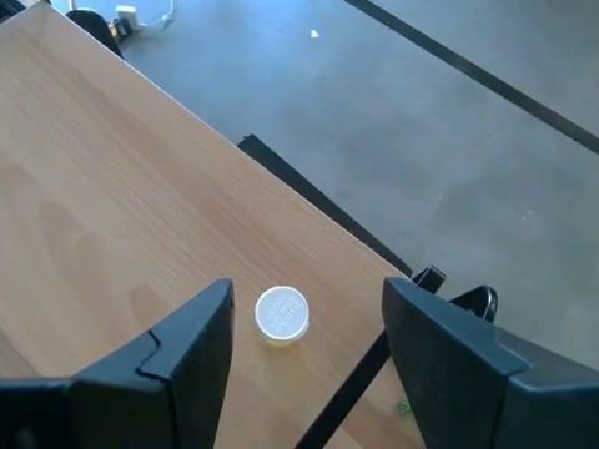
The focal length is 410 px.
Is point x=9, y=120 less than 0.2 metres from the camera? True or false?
False.

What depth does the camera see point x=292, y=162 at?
1.5 metres.

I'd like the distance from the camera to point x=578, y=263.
1.4 metres.

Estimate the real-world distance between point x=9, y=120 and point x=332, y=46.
1.6 metres.

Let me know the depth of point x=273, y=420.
0.2 metres.

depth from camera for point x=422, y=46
1.7 metres.

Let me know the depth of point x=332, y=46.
1.7 metres.

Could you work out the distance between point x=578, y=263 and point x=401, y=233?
0.6 metres.

